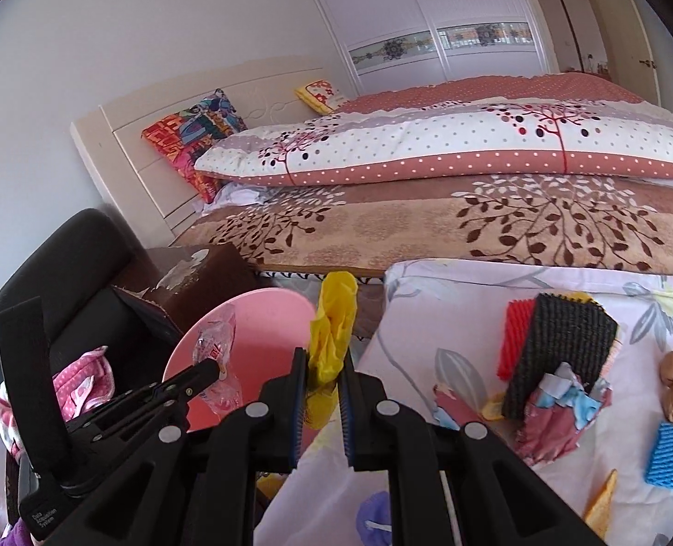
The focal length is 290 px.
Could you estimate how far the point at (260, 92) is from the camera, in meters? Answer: 1.217m
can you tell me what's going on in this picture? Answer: a black gripper is holding a crumpled yellow piece of material in a bedroom, with a pink tub and a cloth covered in odds and ends in front of a bed.
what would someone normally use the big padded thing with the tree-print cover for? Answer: it's normally used to keep warm while sleeping.
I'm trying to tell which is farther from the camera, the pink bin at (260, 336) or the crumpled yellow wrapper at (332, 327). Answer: the pink bin
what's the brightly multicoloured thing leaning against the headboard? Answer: a colourful pillow
